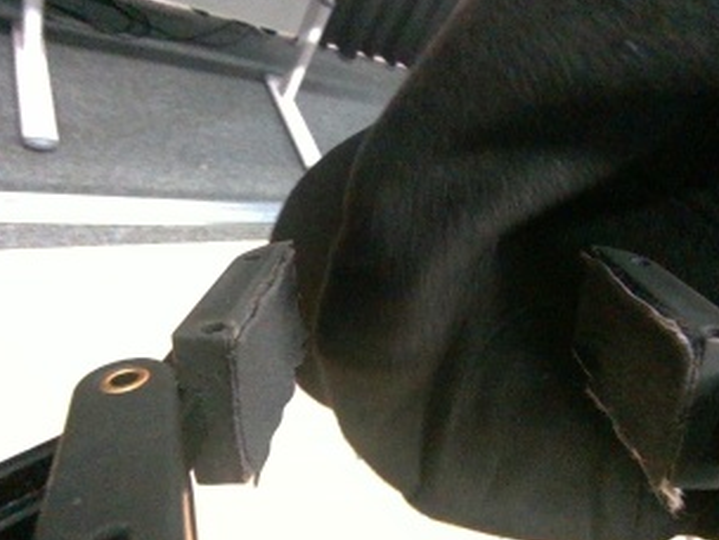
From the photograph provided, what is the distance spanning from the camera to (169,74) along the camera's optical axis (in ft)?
5.478

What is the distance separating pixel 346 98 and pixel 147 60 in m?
0.754

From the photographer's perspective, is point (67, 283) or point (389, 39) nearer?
point (67, 283)

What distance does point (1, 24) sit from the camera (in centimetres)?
148.0

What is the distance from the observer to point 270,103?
181.8 cm

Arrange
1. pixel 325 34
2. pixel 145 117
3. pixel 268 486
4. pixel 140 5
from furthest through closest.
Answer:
pixel 325 34, pixel 140 5, pixel 145 117, pixel 268 486

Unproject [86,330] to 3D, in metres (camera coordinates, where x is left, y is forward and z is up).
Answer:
(0.190, 0.370, -0.042)

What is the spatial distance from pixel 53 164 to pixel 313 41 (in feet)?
2.946

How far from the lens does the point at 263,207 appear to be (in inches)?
57.40

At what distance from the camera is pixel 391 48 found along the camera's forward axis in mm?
2380

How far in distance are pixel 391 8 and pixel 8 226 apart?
68.92 inches

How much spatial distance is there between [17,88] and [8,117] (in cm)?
11.8

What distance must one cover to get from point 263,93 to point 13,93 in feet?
2.469

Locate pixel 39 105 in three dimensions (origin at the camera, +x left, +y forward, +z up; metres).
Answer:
(0.773, 1.284, 0.398)

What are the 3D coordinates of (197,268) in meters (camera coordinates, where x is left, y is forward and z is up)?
(0.138, 0.449, 0.001)

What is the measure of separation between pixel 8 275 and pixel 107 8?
175.6 cm

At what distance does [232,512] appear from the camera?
1.097 ft

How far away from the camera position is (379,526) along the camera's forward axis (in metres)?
0.365

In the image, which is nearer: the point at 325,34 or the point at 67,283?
the point at 67,283

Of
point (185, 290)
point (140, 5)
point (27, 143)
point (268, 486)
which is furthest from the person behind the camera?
point (140, 5)

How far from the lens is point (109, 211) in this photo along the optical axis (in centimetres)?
122.9

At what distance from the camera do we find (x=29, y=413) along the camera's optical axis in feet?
1.058
